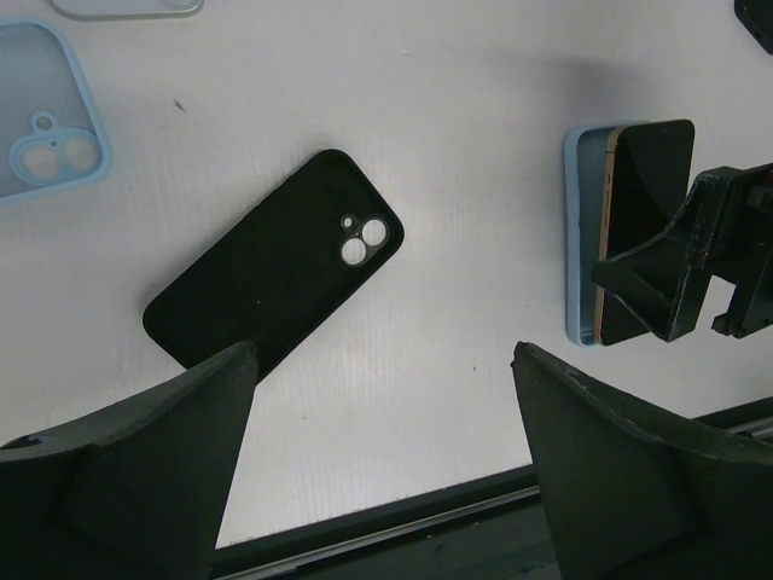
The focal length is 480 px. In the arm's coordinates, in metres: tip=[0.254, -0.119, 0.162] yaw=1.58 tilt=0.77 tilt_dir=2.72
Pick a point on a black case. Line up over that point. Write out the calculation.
Black case: at (272, 272)
Going straight down, the gripper lands at: (295, 281)
Gap right in the picture ≈ -0.014 m
Gap up in the picture ≈ 0.006 m
Picture right, in the arm's axes = (cos(yaw), sin(yaw)) = (cos(1.58), sin(1.58)) = (-0.009, 1.000)
Picture up, in the arm's axes = (-sin(yaw), cos(yaw)) = (-1.000, -0.009)
Move = gap right × picture right + gap up × picture up = -0.014 × (-0.009, 1.000) + 0.006 × (-1.000, -0.009) = (-0.006, -0.014) m
New position = tip + move = (0.254, -0.119) + (-0.006, -0.014) = (0.248, -0.133) m
Length of the move = √((-0.006)² + (-0.014)²) = 0.015 m
Already lined up (within 0.02 m)? 0.015 < 0.02, so yes
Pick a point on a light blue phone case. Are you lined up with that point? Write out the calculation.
Light blue phone case: at (581, 231)
Going straight down, the gripper lands at: (295, 281)
Gap right in the picture ≈ 0.210 m
Gap up in the picture ≈ 0.025 m
Picture right, in the arm's axes = (cos(yaw), sin(yaw)) = (cos(1.58), sin(1.58)) = (-0.009, 1.000)
Picture up, in the arm's axes = (-sin(yaw), cos(yaw)) = (-1.000, -0.009)
Move = gap right × picture right + gap up × picture up = 0.210 × (-0.009, 1.000) + 0.025 × (-1.000, -0.009) = (-0.027, 0.210) m
New position = tip + move = (0.254, -0.119) + (-0.027, 0.210) = (0.227, 0.091) m
Length of the move = √((-0.027)² + 0.210²) = 0.212 m
Lined up (within 0.02 m)? 0.212 ≥ 0.02, so no
